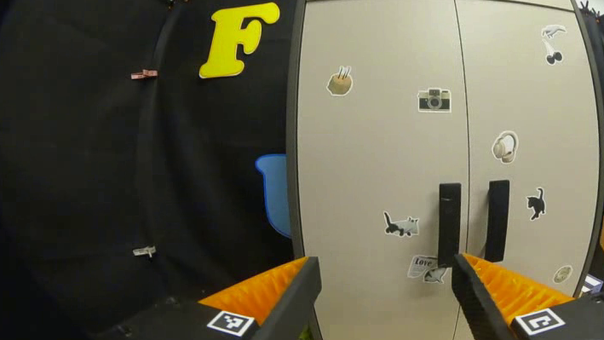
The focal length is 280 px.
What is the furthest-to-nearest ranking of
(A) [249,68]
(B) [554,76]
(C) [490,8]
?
(A) [249,68] → (C) [490,8] → (B) [554,76]

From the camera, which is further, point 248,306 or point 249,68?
point 249,68

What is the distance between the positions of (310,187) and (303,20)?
305mm

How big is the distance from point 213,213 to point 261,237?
0.192 meters

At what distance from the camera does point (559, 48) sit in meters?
0.253

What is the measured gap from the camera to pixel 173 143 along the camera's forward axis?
2.987ft

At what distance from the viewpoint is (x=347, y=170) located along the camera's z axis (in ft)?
1.283

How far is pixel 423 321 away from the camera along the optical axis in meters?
0.387

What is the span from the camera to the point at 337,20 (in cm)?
37.3

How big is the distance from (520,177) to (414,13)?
34.2cm

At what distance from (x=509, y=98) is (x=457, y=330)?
19.00 inches

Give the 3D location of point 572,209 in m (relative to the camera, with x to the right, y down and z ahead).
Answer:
(0.423, 0.099, 0.278)

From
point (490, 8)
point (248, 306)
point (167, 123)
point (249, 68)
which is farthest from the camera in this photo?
point (167, 123)

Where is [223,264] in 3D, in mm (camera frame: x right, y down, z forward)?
(-312, 398, 942)

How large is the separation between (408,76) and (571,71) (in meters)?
0.296

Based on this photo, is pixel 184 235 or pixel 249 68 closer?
pixel 249 68

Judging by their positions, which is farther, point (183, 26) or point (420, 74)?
point (183, 26)

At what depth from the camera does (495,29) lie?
0.957ft

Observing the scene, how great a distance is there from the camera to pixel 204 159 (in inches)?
35.30

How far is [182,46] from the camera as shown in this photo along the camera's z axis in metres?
0.885

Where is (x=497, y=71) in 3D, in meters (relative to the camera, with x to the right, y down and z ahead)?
(0.285, -0.164, 0.301)

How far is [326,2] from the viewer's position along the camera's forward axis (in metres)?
0.376

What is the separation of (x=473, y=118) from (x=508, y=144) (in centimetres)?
7.1
